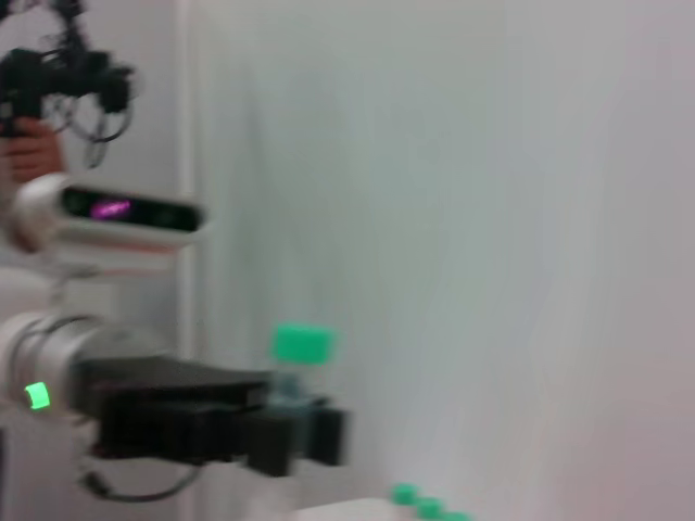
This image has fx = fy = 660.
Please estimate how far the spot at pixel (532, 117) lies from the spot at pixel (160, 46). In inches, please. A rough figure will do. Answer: My estimate is 53 in.
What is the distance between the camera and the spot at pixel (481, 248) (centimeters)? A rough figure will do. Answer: 68 cm, roughly.
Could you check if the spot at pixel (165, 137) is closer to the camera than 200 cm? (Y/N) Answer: Y
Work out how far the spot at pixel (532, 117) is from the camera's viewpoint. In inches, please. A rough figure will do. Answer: Its depth is about 24 in.
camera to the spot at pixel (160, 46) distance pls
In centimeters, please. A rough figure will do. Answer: Looks like 170 cm.
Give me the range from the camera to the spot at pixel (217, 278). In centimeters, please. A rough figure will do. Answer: It's roughly 144 cm from the lens.
